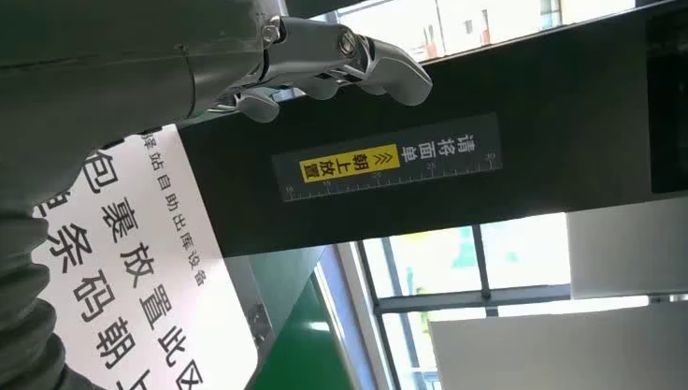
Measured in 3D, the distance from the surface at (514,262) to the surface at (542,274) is 0.212m.
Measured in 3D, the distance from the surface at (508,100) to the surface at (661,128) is 0.112m.
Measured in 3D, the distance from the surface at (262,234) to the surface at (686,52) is 0.388m.
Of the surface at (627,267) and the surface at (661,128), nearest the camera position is the surface at (661,128).
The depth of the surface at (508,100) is 0.333m.
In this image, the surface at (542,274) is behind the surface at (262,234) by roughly 2.564m.
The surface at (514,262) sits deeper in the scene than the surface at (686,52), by 2.726m.
